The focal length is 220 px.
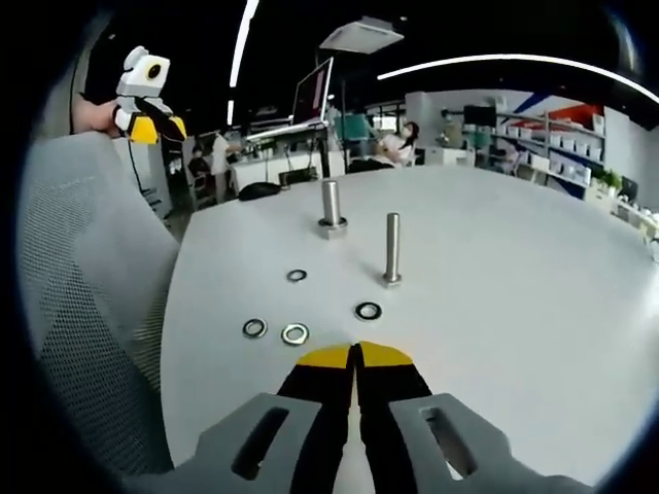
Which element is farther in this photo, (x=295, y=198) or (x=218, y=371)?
(x=295, y=198)

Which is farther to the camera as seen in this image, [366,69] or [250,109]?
[250,109]

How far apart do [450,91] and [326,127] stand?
5989mm

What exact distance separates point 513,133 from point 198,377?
591.2cm

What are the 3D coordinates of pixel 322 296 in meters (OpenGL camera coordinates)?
(-0.018, -0.037, -0.163)

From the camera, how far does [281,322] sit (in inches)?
5.52

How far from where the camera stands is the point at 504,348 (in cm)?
10.0

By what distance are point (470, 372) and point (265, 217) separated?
0.345m

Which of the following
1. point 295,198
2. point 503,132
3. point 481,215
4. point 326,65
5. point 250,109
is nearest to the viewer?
point 481,215

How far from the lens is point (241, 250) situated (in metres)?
0.243

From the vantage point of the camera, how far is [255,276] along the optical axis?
192 millimetres

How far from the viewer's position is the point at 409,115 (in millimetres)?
5179

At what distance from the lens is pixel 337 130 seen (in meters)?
1.905

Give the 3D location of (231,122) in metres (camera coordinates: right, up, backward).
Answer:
(-2.892, 3.128, -4.237)

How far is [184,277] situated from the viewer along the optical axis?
0.195 metres

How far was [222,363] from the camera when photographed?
0.349 ft

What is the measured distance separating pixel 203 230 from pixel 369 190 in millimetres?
341
